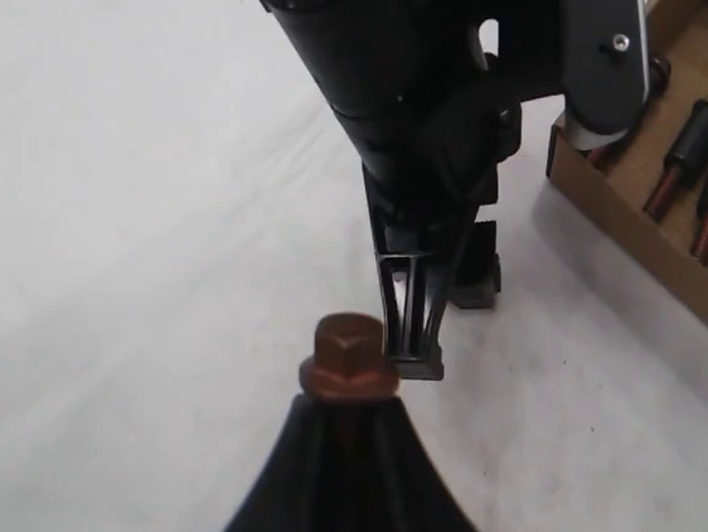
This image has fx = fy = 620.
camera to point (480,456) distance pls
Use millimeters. 287 millimeters
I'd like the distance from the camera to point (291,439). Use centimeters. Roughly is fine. 10 centimeters
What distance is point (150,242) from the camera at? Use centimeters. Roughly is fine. 37 centimeters
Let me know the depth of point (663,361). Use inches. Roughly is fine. 11 inches
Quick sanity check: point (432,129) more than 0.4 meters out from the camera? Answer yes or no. no
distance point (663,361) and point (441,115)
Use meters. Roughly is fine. 0.18 meters
